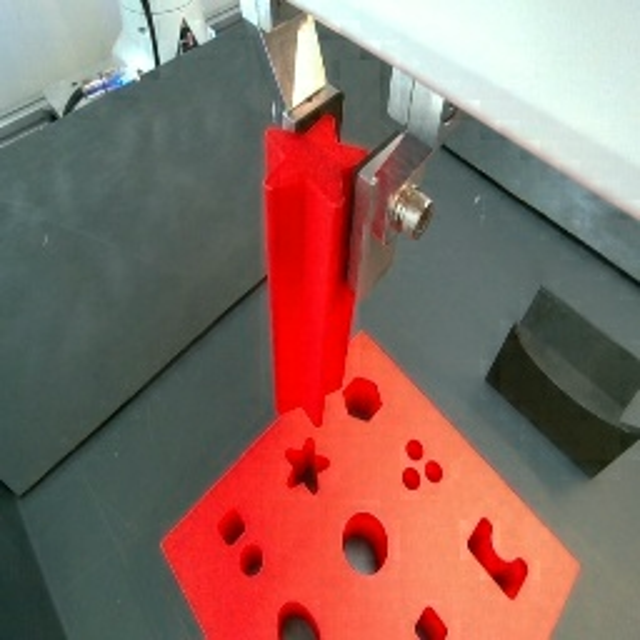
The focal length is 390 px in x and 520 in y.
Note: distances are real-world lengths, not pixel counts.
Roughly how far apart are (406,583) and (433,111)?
0.266 meters

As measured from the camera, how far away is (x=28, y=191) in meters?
0.355

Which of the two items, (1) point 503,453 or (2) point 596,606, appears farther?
(1) point 503,453

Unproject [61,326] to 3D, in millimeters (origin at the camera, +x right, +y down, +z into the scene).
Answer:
(-241, 2, 372)

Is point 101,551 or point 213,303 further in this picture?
point 213,303

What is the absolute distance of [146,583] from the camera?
0.331 metres

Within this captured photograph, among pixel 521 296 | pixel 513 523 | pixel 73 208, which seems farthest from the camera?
pixel 521 296

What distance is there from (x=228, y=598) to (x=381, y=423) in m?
0.161

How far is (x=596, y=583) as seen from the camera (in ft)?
1.098

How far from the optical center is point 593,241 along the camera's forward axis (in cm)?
51.7

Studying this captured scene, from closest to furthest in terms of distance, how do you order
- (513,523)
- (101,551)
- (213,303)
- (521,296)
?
(513,523) → (101,551) → (213,303) → (521,296)

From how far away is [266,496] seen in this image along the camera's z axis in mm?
318

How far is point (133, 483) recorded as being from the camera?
371 millimetres

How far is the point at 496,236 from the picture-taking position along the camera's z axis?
53.4cm

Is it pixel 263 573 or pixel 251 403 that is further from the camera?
pixel 251 403

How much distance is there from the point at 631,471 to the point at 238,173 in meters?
0.473

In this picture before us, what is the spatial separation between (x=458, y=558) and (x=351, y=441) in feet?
0.350

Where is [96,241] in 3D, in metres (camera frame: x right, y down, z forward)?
(-0.214, -0.061, 0.384)

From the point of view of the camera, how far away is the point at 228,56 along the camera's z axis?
17.87 inches

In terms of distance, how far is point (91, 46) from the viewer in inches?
29.02

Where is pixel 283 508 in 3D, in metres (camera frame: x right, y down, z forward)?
(-0.023, 0.112, 0.313)

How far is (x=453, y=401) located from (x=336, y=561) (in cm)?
19.3

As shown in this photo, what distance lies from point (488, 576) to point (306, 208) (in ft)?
0.893
